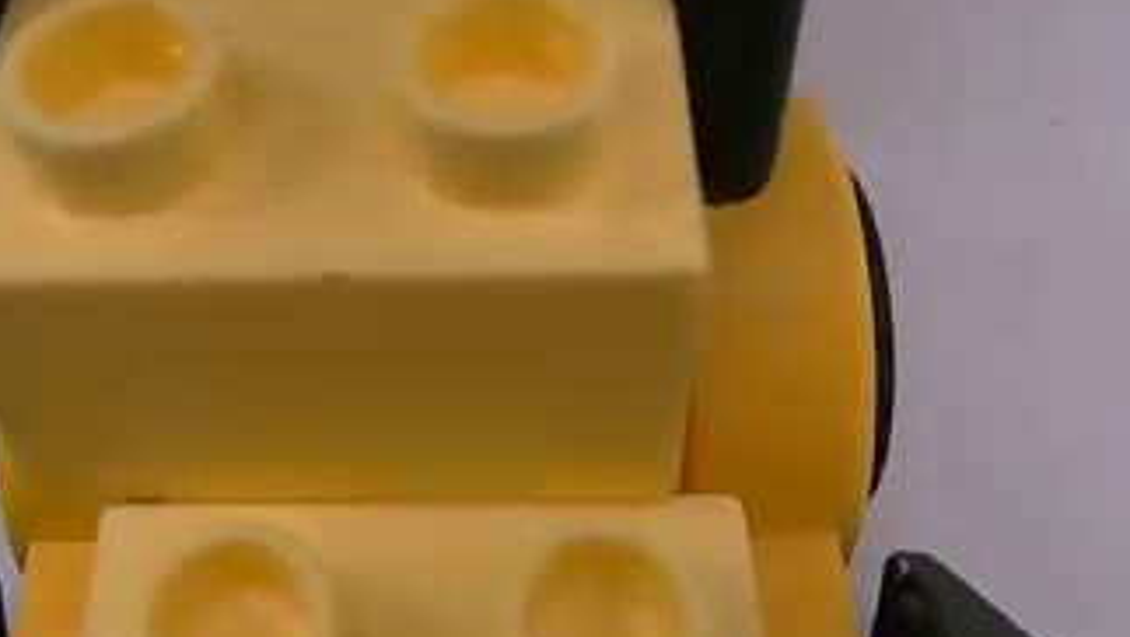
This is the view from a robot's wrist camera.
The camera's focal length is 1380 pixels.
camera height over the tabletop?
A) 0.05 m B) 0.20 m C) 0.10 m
C)
